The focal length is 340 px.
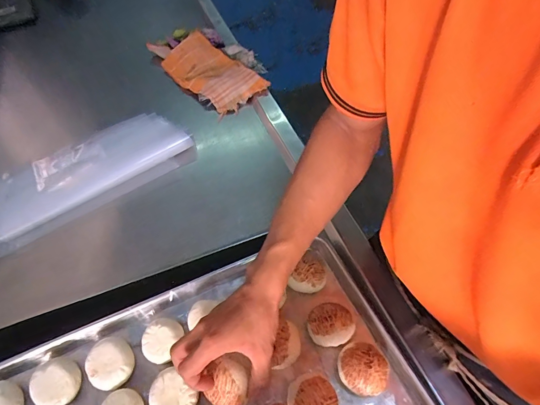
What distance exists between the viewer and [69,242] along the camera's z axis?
564 millimetres

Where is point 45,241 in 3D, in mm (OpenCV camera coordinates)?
(-379, 66, 559)

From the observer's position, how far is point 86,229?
576 mm

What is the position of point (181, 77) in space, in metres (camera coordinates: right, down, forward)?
(-0.219, -0.307, 0.831)

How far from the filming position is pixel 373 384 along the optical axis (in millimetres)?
406

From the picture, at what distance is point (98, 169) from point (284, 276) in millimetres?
449

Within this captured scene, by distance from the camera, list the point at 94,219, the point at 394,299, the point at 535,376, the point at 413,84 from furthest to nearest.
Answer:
the point at 94,219 → the point at 394,299 → the point at 535,376 → the point at 413,84

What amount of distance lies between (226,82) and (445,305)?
25.13 inches

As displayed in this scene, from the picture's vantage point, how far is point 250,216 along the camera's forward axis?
23.66 inches

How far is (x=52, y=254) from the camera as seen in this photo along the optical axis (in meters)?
0.55

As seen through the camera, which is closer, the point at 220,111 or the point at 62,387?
the point at 62,387

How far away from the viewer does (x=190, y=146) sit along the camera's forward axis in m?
0.69

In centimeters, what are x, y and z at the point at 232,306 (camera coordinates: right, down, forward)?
(-4.2, 11.4, 37.2)

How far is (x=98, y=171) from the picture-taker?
24.93 inches

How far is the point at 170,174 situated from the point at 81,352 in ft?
1.06

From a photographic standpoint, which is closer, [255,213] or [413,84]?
[413,84]

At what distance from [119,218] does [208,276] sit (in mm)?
213

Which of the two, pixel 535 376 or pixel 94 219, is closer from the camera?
pixel 535 376

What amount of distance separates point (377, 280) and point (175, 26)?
163.6 centimetres

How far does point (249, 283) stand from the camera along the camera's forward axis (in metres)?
0.39

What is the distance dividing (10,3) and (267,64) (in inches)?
45.47

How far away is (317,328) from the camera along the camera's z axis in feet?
1.47

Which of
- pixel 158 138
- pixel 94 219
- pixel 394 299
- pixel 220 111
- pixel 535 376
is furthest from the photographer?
pixel 220 111
